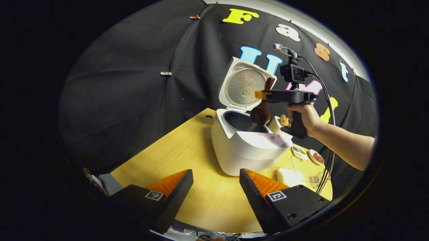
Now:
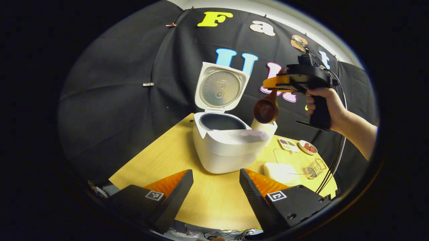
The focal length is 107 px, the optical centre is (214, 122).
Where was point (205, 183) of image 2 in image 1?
[220, 185]
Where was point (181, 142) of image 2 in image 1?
[197, 138]
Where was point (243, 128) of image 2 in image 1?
[265, 131]
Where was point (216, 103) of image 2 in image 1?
[239, 101]
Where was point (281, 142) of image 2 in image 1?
[293, 149]
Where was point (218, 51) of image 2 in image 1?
[242, 48]
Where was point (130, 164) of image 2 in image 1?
[138, 157]
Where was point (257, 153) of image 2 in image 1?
[275, 158]
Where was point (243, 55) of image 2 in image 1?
[268, 56]
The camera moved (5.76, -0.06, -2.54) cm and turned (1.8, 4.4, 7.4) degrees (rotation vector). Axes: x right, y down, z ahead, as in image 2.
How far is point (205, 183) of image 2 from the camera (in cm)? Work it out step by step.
Same point in image 1: (220, 185)
Lens distortion: too large to triangulate
Depth by eye ≈ 31.0 cm
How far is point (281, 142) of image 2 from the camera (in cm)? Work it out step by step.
Same point in image 1: (293, 149)
Lens distortion: too large to triangulate
Depth by eye ≈ 65.5 cm
